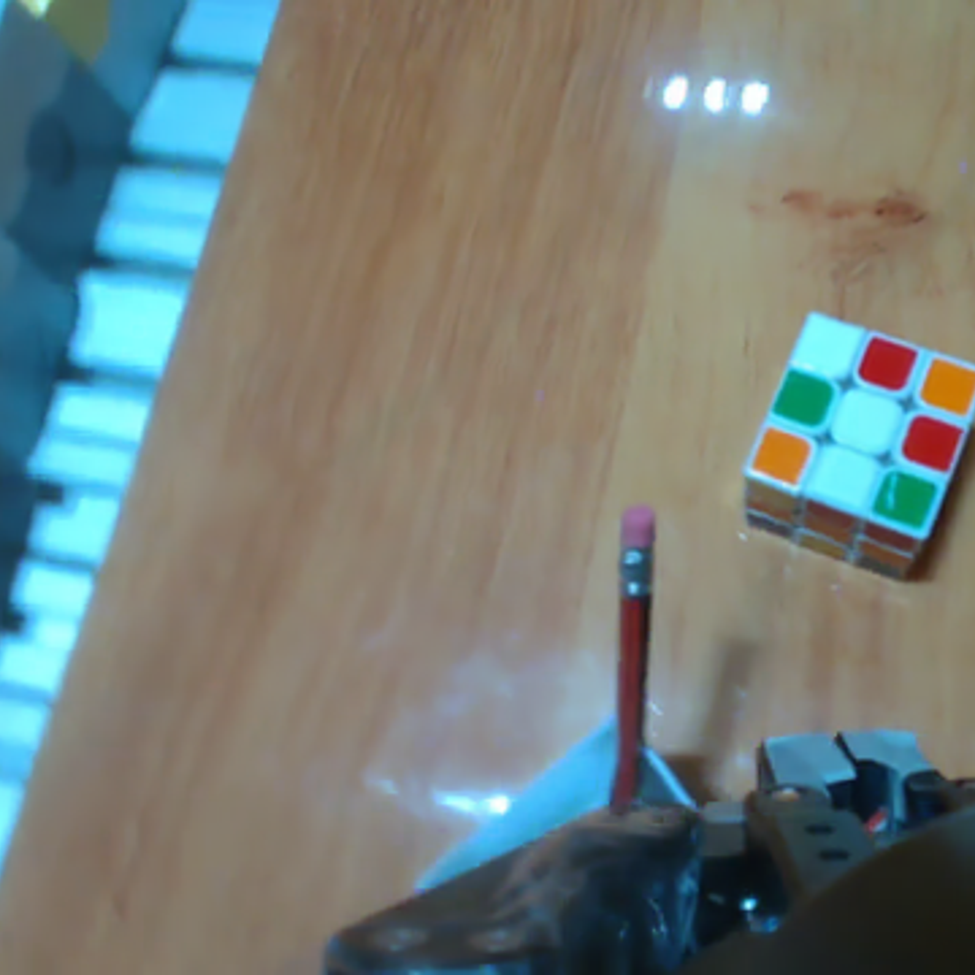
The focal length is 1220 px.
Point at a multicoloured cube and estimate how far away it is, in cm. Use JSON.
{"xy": [859, 445], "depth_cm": 35.1}
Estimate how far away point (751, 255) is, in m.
0.432
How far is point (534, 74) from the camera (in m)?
0.462
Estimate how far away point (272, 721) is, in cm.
39.9
